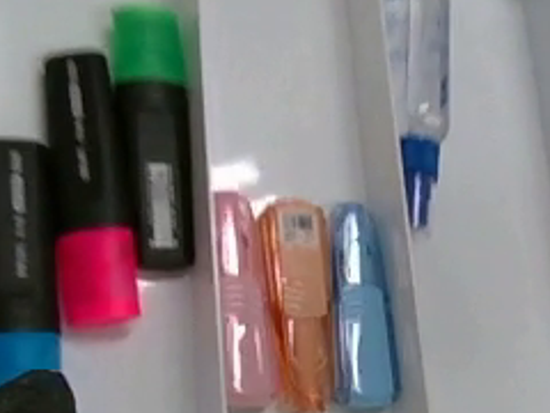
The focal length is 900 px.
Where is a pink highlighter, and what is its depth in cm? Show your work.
Location: (253, 386)
Edges: (235, 192), (253, 410)
Span in the image = √((253 - 235)² + (410 - 192)²) = 219 px
True span ≈ 8.5 cm
Depth = focal length × true span / span in the image = 900 × 8.5 / 219 = 34.9 cm
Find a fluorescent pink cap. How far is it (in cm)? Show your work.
Location: (95, 255)
Edges: (92, 228), (102, 326)
Span in the image = √((102 - 92)² + (326 - 228)²) = 99 px
True span ≈ 3.5 cm
Depth = focal length × true span / span in the image = 900 × 3.5 / 99 = 31.8 cm
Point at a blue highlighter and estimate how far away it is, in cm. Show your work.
Location: (358, 267)
Edges: (362, 207), (367, 408)
Span in the image = √((367 - 362)² + (408 - 207)²) = 201 px
True span ≈ 8.3 cm
Depth = focal length × true span / span in the image = 900 × 8.3 / 201 = 37.2 cm
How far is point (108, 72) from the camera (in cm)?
34.0
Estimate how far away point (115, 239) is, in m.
0.318
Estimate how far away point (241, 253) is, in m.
0.344
